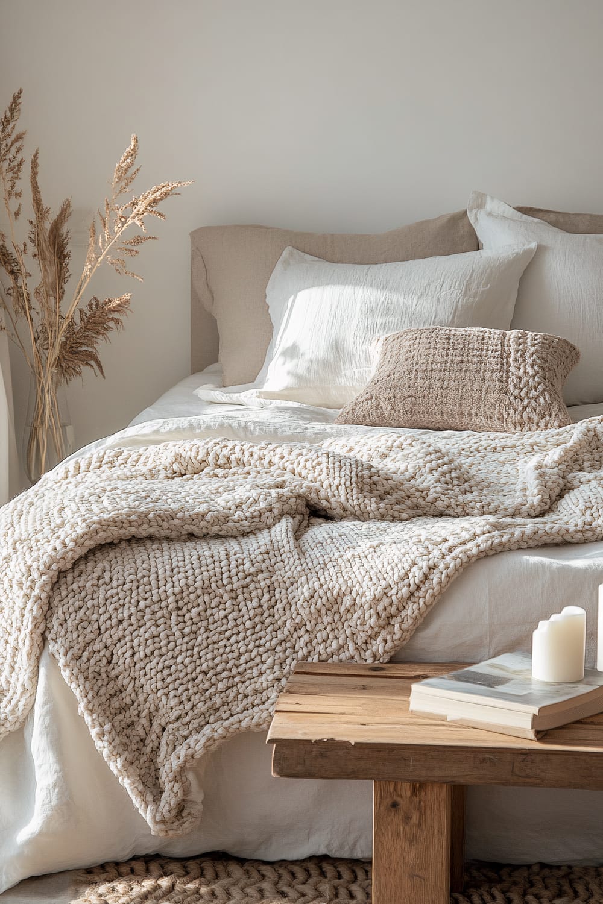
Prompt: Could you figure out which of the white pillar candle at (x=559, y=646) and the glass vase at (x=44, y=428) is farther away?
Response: The glass vase.

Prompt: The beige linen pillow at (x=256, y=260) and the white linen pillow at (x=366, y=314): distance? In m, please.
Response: 0.45 m.

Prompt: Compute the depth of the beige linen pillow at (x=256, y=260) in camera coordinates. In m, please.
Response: 3.28 m.

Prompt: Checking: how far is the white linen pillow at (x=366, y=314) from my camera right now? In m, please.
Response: 2.94 m.

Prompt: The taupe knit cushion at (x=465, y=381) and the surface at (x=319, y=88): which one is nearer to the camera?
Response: The taupe knit cushion at (x=465, y=381).

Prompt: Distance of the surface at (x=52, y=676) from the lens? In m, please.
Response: 2.00 m.

